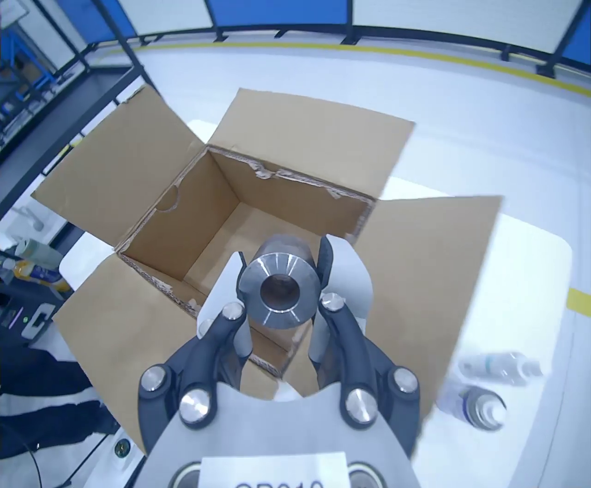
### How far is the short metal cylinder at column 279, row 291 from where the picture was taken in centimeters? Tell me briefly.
Somewhere near 10.4 centimetres.

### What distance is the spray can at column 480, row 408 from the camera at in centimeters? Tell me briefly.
It's roughly 21.8 centimetres from the lens.

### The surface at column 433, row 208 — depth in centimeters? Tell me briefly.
Its depth is about 21.7 centimetres.

